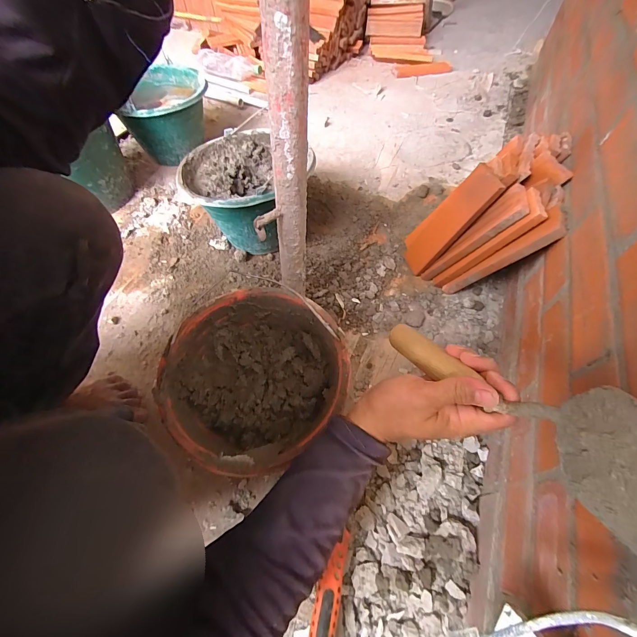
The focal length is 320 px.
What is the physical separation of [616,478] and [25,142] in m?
0.506

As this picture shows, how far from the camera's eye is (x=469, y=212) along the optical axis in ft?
1.857

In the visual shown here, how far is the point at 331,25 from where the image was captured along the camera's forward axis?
3.938 ft

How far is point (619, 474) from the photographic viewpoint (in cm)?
19.4

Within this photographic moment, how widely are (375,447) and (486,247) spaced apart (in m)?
0.454

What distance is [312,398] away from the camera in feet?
1.446

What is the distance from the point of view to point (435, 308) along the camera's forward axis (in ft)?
2.118

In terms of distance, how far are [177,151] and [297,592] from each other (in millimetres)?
1014

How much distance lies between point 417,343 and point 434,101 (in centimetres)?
118.2

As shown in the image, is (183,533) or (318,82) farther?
(318,82)

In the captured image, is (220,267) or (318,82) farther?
(318,82)

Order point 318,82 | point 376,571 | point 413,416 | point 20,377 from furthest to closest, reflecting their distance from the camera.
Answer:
point 318,82, point 376,571, point 20,377, point 413,416

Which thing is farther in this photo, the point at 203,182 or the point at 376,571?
the point at 203,182

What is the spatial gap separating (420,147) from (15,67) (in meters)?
0.979

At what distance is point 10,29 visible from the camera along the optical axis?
0.689 feet

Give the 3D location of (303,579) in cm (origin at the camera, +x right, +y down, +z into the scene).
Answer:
(-1.2, 20.8, 25.2)

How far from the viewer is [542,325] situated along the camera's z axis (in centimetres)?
45.2

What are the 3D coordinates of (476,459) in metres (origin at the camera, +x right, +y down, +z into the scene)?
(0.246, 0.219, 0.492)

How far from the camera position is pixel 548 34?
1238mm

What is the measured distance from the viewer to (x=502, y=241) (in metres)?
0.542

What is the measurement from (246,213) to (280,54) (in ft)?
1.113

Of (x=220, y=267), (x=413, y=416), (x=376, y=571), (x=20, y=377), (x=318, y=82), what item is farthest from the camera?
(x=318, y=82)

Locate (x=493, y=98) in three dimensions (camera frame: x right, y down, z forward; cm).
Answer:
(63.3, -79.6, 113.7)
